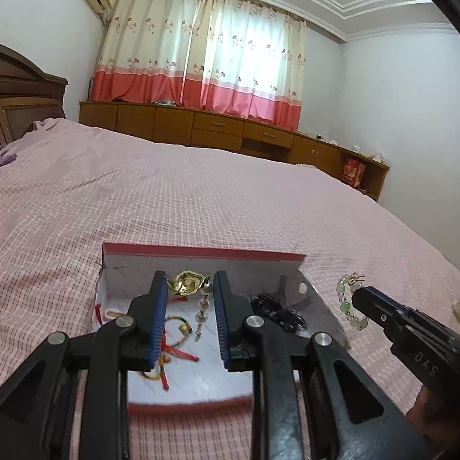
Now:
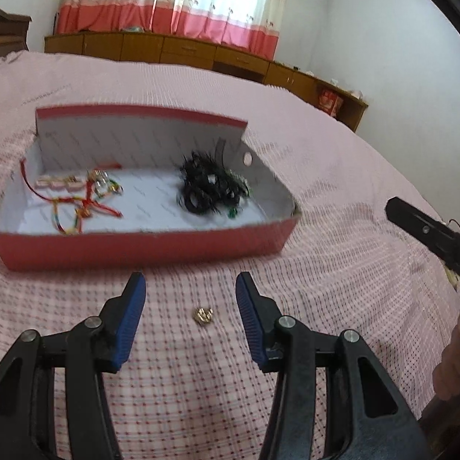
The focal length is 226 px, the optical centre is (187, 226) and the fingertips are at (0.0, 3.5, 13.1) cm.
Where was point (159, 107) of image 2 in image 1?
[226, 247]
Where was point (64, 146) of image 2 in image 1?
[131, 278]
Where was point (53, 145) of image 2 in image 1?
[119, 276]
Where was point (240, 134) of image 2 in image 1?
[298, 266]
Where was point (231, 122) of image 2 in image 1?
[291, 257]
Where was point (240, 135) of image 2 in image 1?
[297, 266]
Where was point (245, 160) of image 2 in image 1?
[300, 289]
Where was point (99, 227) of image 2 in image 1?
[184, 381]
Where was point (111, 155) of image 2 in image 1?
[177, 288]
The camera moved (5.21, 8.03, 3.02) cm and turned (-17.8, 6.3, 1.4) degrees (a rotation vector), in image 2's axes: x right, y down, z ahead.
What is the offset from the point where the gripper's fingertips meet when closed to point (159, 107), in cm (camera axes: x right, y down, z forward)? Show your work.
Same point in image 1: (226, 247)
Lens distortion: too large to triangulate
Depth ≈ 23.1 cm
Right of the camera ≈ -3.2 cm
Down from the camera ≈ -13.6 cm
Offset = (right, down, depth) − fingertips = (-3.2, -13.6, 23.1) − (0.0, 3.5, 13.1) = (-3.2, -17.1, 10.0) cm
Would the fingertips close on that exact spot? no
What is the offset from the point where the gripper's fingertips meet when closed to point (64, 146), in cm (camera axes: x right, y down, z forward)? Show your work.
Same point in image 1: (131, 278)
Lens distortion: too large to triangulate
Depth ≈ 22.9 cm
Right of the camera ≈ -14.7 cm
Down from the camera ≈ -9.5 cm
Offset = (right, down, depth) − fingertips = (-14.7, -9.5, 22.9) − (0.0, 3.5, 13.1) = (-14.7, -13.0, 9.8) cm
Would the fingertips close on that exact spot? no
